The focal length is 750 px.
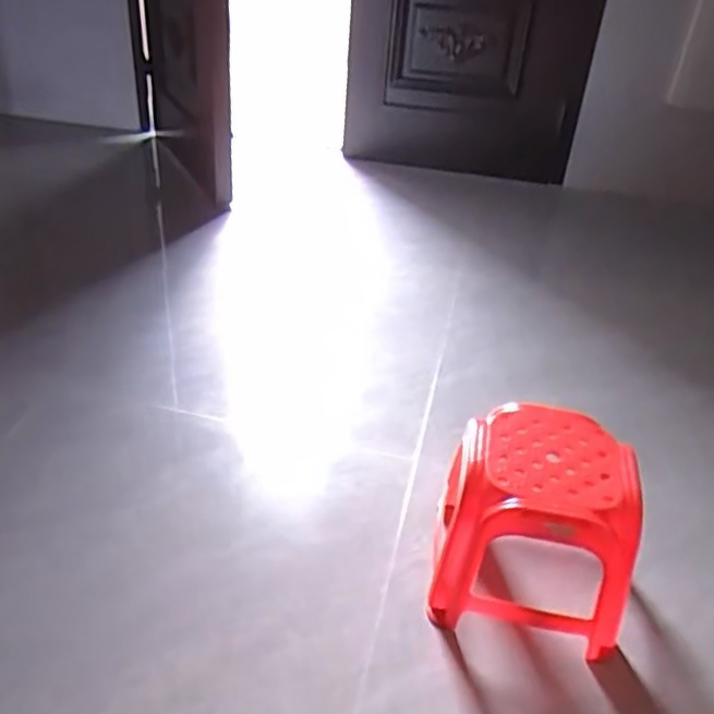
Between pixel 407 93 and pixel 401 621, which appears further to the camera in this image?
pixel 407 93

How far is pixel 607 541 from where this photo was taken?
42.84 inches

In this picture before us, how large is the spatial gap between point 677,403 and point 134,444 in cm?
126.3

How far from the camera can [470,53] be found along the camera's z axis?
2737 mm

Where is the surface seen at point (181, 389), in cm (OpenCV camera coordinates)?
(-40.0, 7.5, 169.1)

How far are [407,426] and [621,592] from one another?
626mm

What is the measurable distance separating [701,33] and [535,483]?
6.400 feet

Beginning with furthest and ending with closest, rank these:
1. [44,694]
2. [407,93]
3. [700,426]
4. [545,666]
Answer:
[407,93] → [700,426] → [545,666] → [44,694]

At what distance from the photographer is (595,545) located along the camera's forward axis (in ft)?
3.589

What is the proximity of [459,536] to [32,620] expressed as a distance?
2.207ft

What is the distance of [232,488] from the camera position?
1433 millimetres

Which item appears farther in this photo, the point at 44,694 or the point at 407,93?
the point at 407,93

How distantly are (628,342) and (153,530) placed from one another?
1.337 metres

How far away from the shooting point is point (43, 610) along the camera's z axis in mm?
1162

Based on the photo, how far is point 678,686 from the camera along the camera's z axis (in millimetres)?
1163

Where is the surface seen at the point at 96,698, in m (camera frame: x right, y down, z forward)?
(-0.375, 0.491, 1.067)

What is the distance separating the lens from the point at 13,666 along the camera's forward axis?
109.8cm

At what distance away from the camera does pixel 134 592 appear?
1.196 meters

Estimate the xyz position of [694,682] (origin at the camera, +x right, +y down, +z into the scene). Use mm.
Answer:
(506, 489, 1165)

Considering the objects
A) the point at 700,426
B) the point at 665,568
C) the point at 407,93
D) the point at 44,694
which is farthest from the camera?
the point at 407,93

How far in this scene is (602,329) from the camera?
2.051 metres

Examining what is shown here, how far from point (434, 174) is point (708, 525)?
177.8cm

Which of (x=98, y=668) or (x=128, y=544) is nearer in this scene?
(x=98, y=668)
